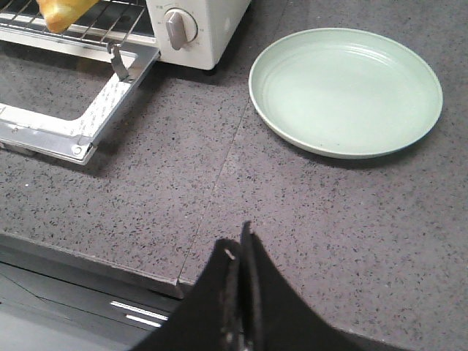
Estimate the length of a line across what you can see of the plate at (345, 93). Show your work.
Physical size: about 19.2 cm
Edge pixels: (248, 82), (442, 104)
Size in pixels = sqrt((442 - 248)^2 + (104 - 82)^2) = 195 px
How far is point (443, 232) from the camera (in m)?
0.306
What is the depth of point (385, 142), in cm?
35.4
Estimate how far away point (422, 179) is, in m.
0.338
